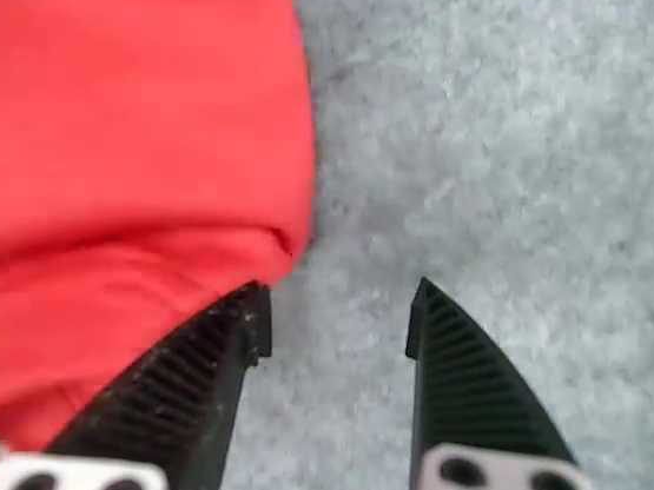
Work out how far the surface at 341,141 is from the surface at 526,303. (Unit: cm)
roughly 8 cm

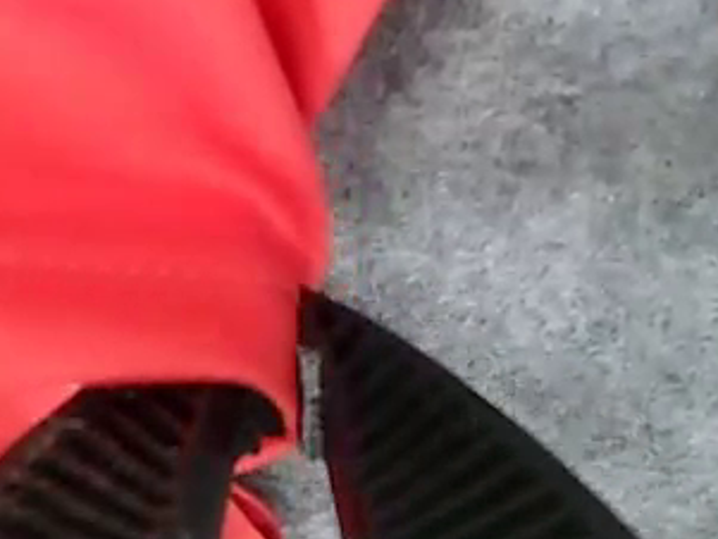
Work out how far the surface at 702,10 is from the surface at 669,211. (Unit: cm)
roughly 3 cm

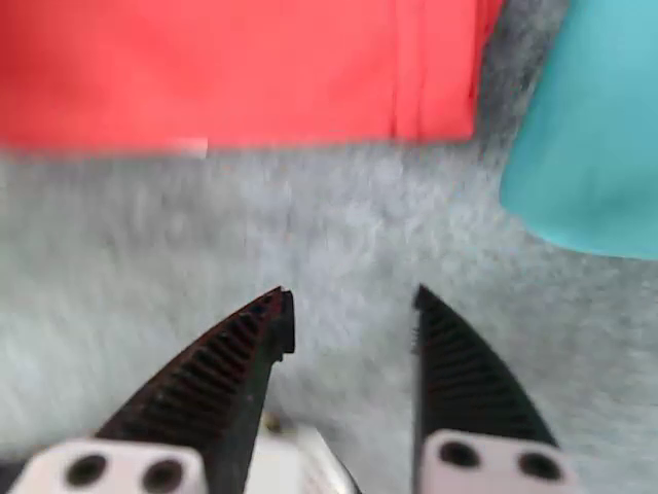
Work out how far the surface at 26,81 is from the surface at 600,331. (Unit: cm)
roughly 23 cm

